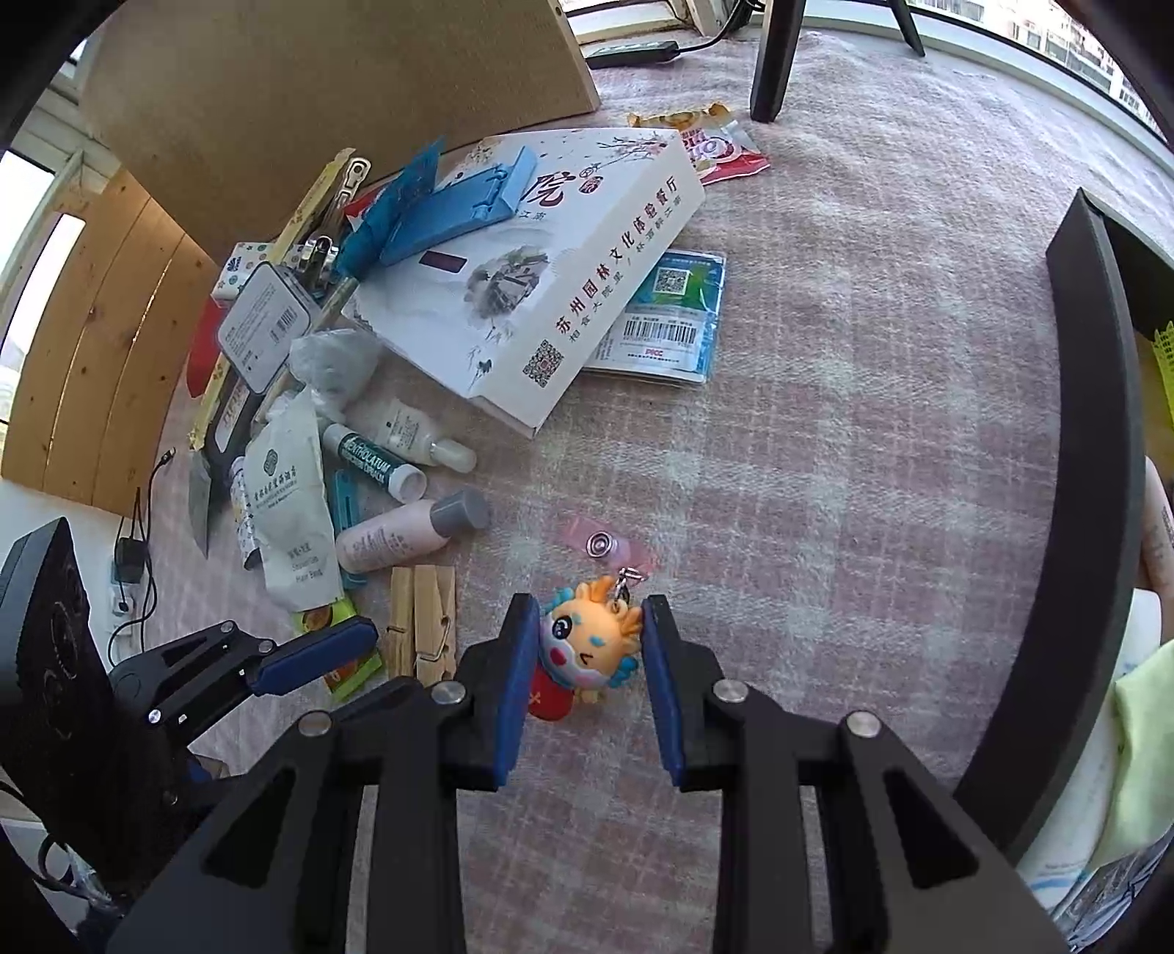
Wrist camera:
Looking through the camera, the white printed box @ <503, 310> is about 13 centimetres away.
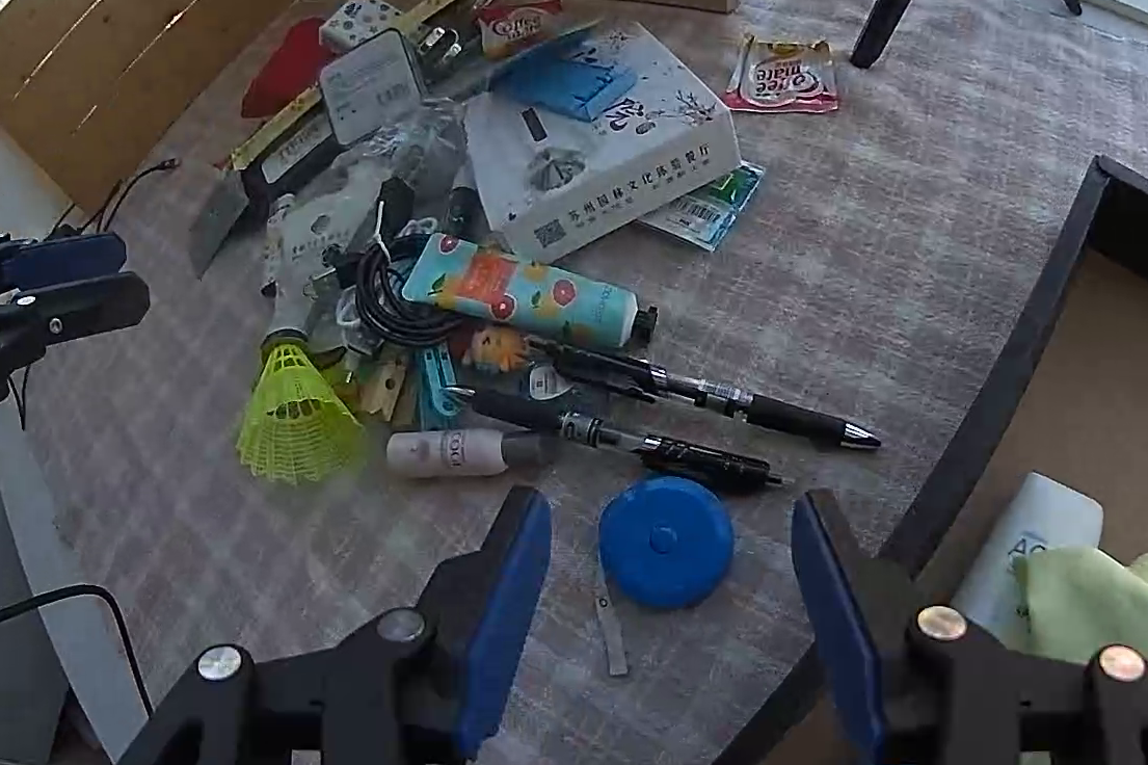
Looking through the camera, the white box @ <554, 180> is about 28 centimetres away.
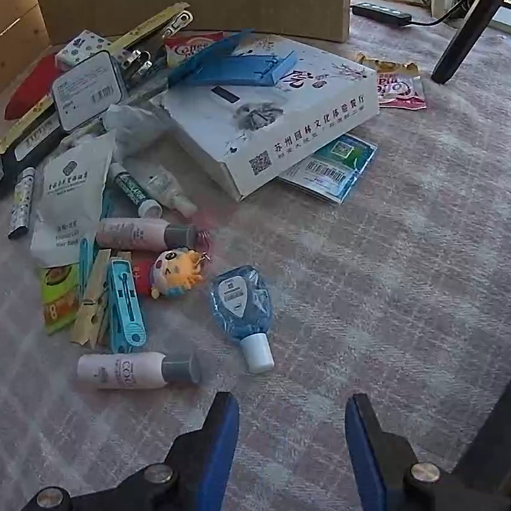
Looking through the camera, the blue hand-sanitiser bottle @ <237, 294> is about 19 centimetres away.
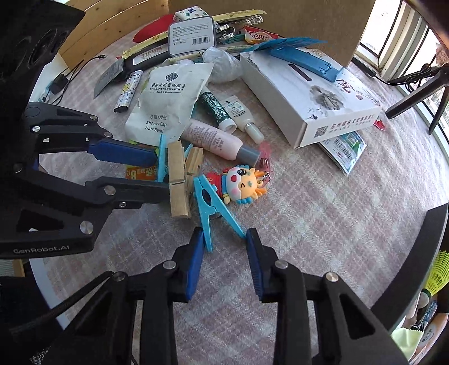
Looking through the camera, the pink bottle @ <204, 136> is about 13 centimetres away.
